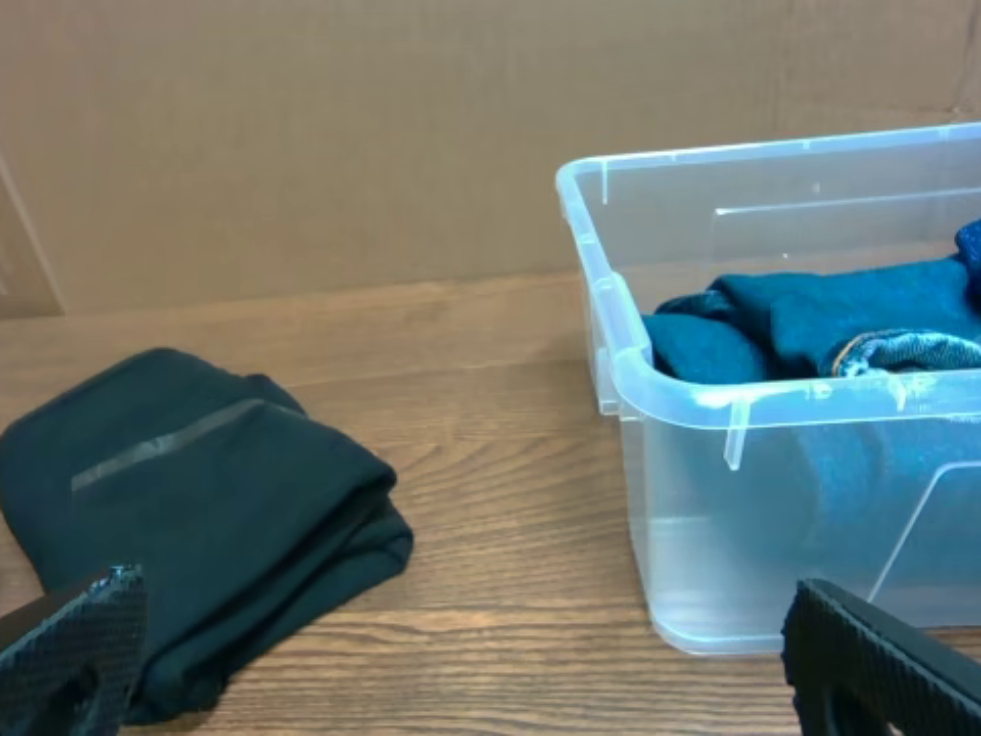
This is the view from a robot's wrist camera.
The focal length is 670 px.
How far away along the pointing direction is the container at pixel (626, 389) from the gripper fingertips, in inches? The container at pixel (626, 389): 4.2 in.
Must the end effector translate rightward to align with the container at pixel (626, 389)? Yes.
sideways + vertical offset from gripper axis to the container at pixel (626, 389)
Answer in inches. It's 2.0 in right and 0.8 in down in the gripper's frame.
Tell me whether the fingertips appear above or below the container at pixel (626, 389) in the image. The fingertips appear below the container at pixel (626, 389) in the image.
